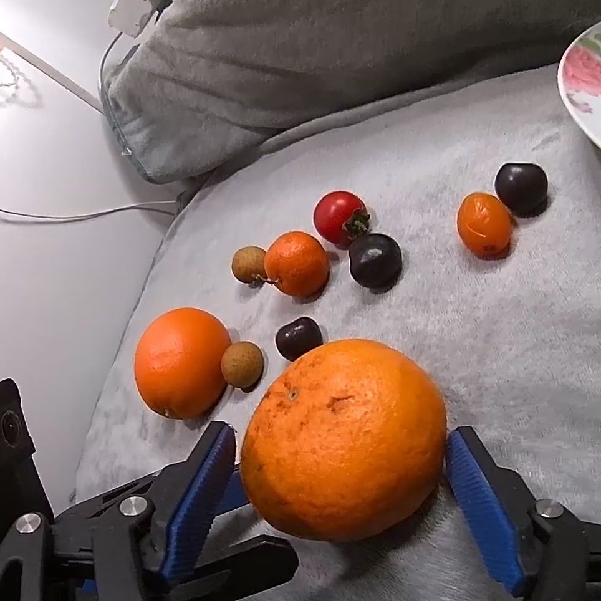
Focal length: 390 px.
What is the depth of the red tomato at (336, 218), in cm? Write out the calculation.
Actual span ≈ 3.1 cm
Edge pixels: (317, 231), (363, 203)
Span in pixels = √((363 - 317)² + (231 - 203)²) = 54 px
Distance = focal length × actual span / span in pixels = 390 × 3.1 / 54 = 22.4 cm
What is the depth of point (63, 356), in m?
0.38
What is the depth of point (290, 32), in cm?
22.1
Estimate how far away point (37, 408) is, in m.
0.35
